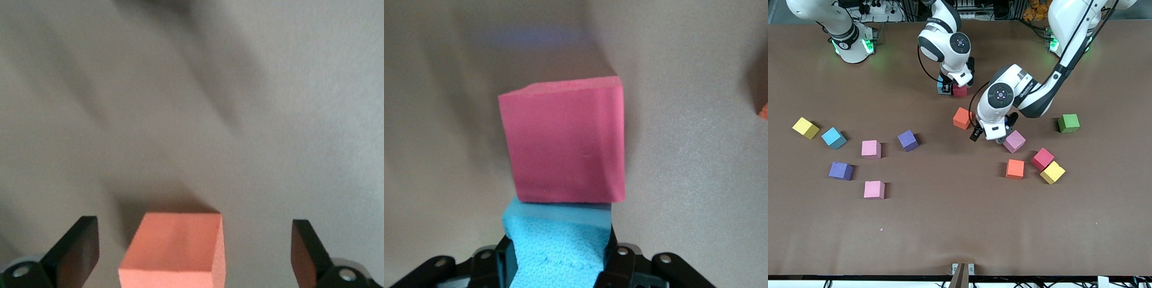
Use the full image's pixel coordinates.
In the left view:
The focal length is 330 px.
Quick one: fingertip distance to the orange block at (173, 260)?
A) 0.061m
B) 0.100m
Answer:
A
